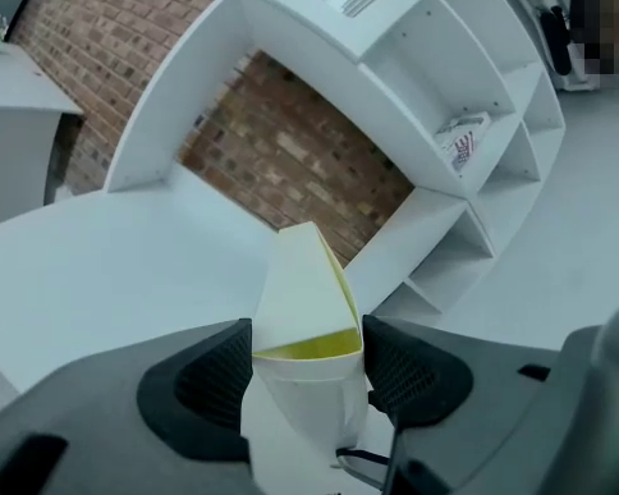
[request] How far is the brick wall near (297, 151) from where the picture was taken? Reply in plain English.
[reply] About 0.579 meters from the camera.
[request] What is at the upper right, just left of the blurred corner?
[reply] It is a white shelving unit with open compartments.
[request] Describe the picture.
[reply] A gripper holds a white object with a yellow inside above a white surface, with open white shelves and brickwork beyond.
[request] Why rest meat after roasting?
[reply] Resting lets the juices settle so the meat stays moist when cut.
[request] camera distance: the point at (409, 131) less than the point at (247, 91)? Reply YES or NO.
[reply] YES.
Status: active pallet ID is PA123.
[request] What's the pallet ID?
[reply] It's PA123.
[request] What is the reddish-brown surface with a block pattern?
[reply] It is a brick wall.
[request] Would the point at (237, 392) be farther from the viewpoint than the point at (386, 306)? Reply YES or NO.
[reply] NO.
